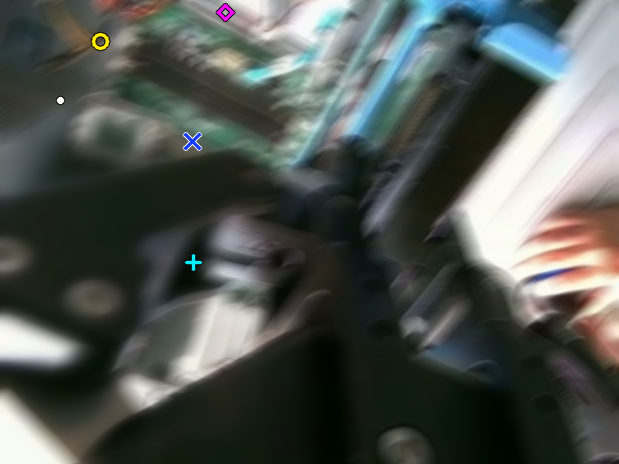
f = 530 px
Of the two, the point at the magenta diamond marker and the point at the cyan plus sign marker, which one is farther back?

The point at the magenta diamond marker.

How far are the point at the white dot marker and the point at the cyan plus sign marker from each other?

37.1 cm.

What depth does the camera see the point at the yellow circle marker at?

43.4 cm.

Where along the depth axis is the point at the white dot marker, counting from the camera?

42.3 cm.

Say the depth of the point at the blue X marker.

48.1 cm.

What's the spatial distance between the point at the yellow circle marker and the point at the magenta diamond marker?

10.3 cm.

